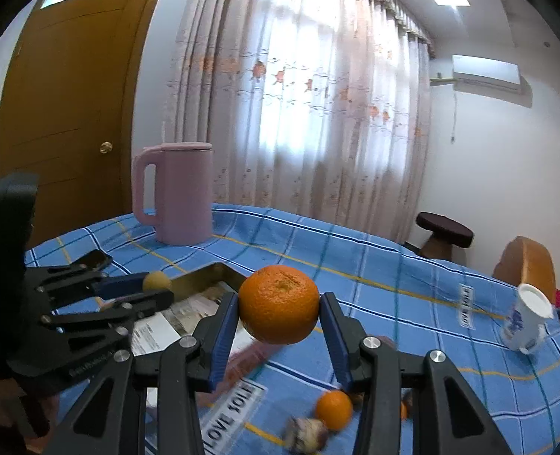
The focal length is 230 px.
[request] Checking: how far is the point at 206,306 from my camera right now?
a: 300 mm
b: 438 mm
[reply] a
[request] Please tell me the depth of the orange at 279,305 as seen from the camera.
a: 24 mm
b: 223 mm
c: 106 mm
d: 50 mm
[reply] c
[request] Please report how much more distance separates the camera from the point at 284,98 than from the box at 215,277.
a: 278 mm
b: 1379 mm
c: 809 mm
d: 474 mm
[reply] c
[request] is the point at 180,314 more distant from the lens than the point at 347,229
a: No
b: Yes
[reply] a
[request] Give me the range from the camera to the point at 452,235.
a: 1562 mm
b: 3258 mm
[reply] a
